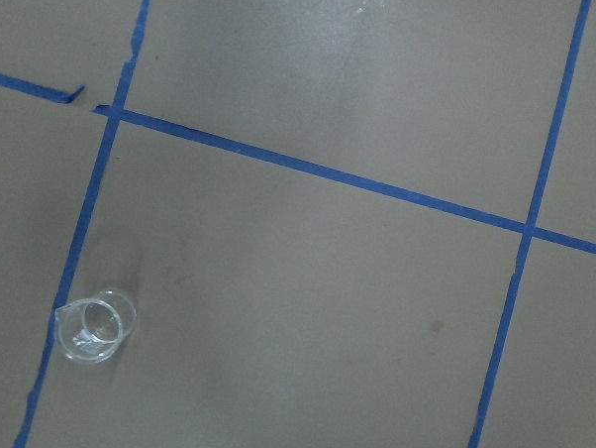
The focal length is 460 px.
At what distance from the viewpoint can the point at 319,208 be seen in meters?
0.42

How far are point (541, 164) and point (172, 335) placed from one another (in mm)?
385

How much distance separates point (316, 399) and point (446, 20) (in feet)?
1.24

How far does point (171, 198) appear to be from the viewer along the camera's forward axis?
409 mm

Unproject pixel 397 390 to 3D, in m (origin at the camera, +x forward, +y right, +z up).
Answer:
(0.432, 0.094, -0.157)

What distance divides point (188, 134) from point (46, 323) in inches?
8.15

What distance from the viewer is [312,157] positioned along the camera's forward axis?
42.3 cm

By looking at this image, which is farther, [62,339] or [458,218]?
[458,218]

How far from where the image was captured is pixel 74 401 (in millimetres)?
400

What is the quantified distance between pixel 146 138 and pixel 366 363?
28.8 cm

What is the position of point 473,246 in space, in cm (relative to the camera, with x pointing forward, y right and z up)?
(44.0, 16.9, -2.1)

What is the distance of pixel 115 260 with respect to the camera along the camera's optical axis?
1.325ft

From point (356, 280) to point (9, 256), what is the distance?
307 millimetres

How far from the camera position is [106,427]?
403 millimetres

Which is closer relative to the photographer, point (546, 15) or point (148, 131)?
point (148, 131)

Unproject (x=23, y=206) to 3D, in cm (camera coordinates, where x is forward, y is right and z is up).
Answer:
(39.5, -23.8, 1.5)

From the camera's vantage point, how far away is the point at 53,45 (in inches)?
15.67

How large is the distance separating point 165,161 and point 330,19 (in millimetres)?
199

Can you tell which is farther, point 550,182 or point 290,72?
point 550,182

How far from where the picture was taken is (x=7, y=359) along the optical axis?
15.51 inches

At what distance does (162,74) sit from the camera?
0.41 meters
